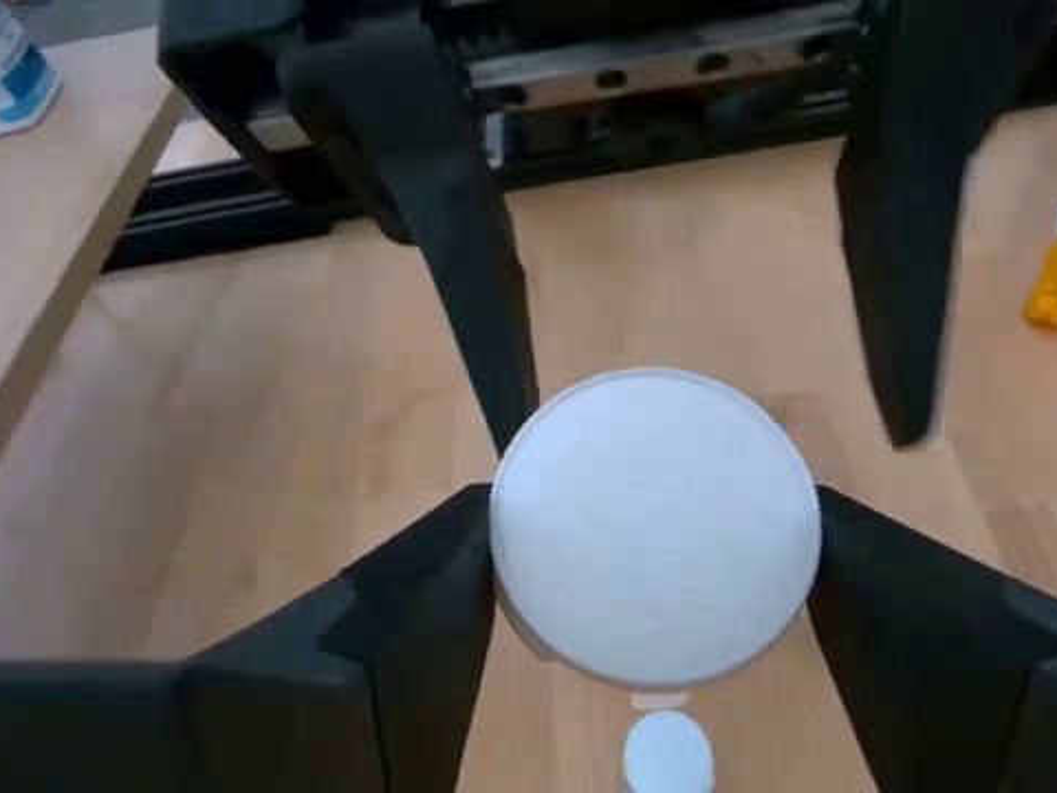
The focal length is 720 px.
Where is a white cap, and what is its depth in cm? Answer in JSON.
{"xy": [666, 747], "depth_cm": 20.8}
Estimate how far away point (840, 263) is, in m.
0.40
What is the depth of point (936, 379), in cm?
11.0
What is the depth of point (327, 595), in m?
0.07
